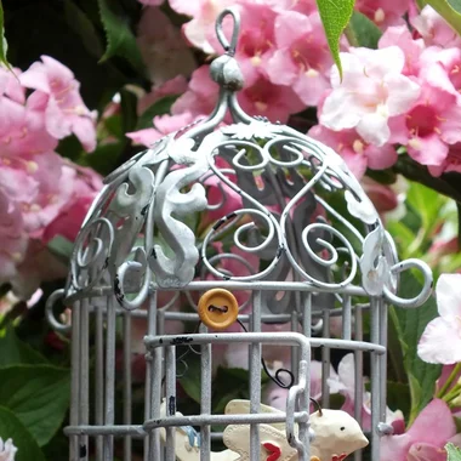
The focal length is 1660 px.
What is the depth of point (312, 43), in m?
0.550
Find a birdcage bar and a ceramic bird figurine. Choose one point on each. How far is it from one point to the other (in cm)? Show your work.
Birdcage bar: at (74, 420), depth ≈ 51.4 cm
Ceramic bird figurine: at (273, 453), depth ≈ 47.4 cm
Difference in the image plane ≈ 6.2 cm
Depth difference = 51.4 − 47.4 = 4.0 cm
Distance = √(difference in the image plane² + depth difference²) = √(6.2² + 4.0²) = 7.4 cm
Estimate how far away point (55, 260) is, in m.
0.594
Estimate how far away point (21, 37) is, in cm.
61.1
